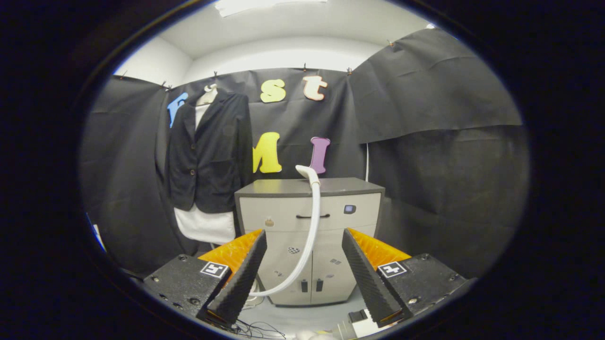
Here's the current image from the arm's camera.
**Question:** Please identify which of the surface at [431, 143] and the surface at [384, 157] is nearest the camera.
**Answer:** surface at [431, 143]

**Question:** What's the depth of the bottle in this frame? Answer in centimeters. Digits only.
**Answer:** bottle not found

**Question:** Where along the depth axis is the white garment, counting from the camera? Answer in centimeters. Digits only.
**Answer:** 53.4

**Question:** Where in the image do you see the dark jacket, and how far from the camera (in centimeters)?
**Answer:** [208, 151], 54.1 cm

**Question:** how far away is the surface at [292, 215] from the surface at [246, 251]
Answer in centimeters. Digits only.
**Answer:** 42.3

